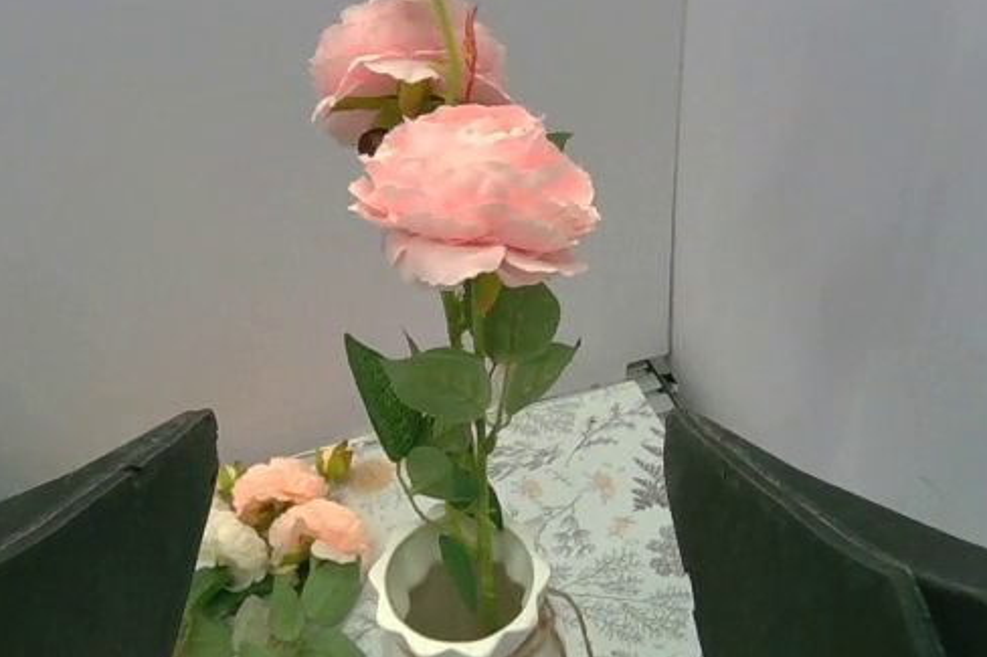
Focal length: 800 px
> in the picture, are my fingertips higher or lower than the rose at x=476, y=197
In the picture, the fingertips appear lower than the rose at x=476, y=197.
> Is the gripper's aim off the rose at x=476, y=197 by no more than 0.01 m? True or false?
false
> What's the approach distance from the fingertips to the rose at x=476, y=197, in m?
It's 0.094 m.
